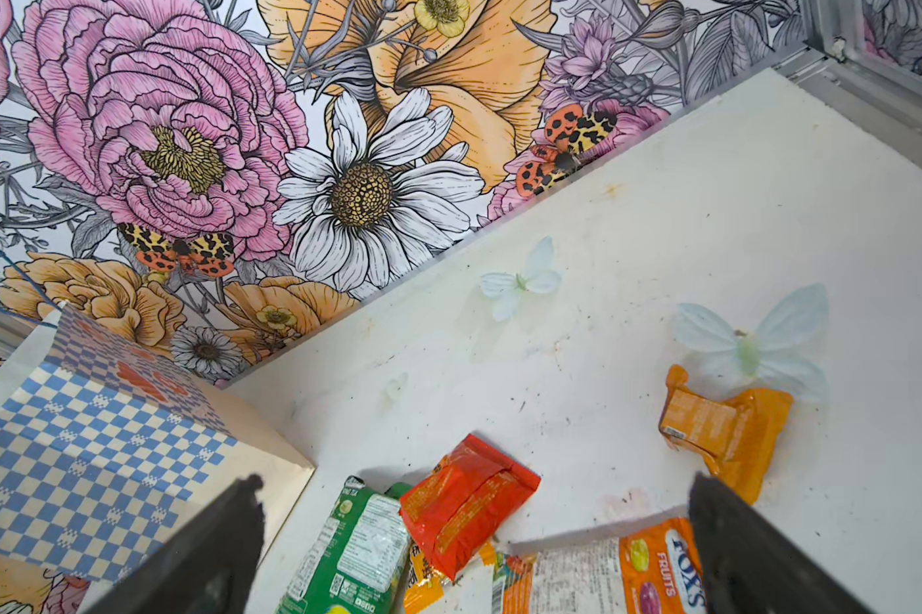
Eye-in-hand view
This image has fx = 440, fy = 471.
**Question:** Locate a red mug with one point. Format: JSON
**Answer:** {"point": null}

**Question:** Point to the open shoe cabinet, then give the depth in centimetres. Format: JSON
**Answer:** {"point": null, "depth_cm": null}

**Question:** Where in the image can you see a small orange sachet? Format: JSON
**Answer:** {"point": [723, 436]}

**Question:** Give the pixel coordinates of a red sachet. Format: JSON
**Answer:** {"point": [462, 488]}

